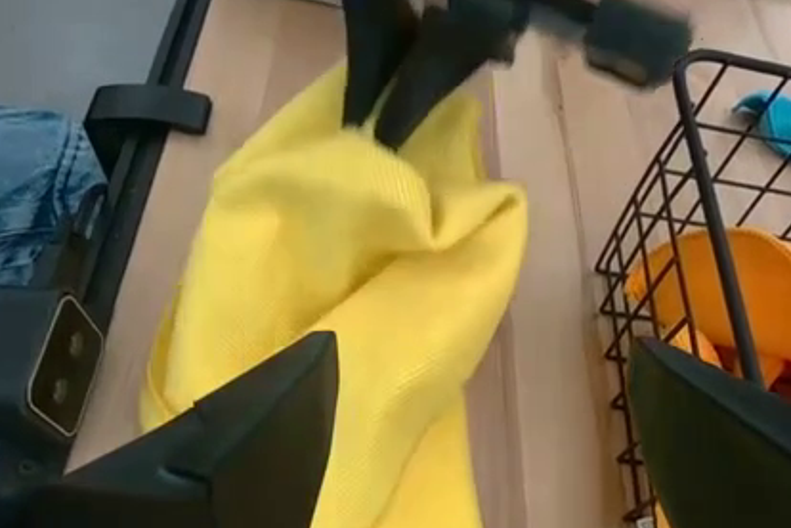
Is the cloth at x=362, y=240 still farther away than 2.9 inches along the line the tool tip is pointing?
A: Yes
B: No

A

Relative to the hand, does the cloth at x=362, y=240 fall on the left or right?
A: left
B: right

A

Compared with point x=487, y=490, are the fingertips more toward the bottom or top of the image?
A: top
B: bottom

A

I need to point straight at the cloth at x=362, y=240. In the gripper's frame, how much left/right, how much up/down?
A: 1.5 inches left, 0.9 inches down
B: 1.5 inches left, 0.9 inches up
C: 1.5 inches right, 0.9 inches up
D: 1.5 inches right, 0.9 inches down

A

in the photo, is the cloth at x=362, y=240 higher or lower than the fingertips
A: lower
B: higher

B

